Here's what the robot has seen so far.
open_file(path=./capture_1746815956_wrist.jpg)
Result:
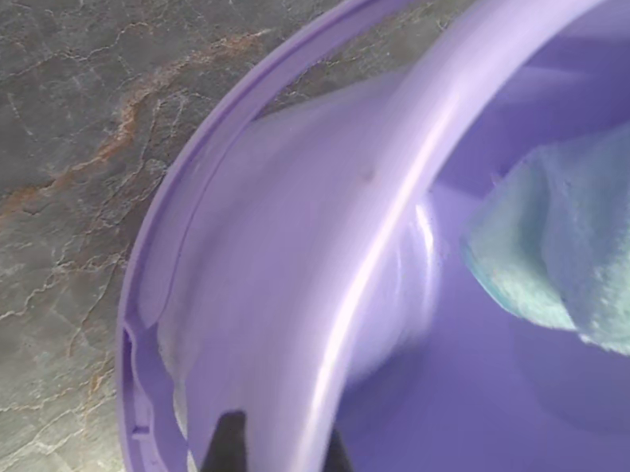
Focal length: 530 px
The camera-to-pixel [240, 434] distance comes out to 9.1 cm.
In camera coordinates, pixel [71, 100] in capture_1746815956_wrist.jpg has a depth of 25.3 cm.
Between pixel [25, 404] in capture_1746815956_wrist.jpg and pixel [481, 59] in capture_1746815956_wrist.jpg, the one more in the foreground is pixel [481, 59] in capture_1746815956_wrist.jpg.
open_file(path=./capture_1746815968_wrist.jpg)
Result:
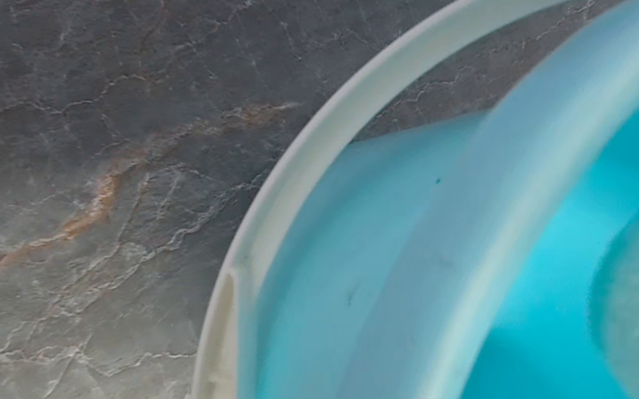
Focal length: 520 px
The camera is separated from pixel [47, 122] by 22.7 cm.
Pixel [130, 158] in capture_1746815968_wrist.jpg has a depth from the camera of 23.8 cm.
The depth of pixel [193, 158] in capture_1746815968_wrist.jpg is 24.8 cm.
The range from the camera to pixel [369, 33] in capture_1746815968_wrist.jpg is 28.3 cm.
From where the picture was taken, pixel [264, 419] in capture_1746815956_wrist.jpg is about 7.4 cm away.
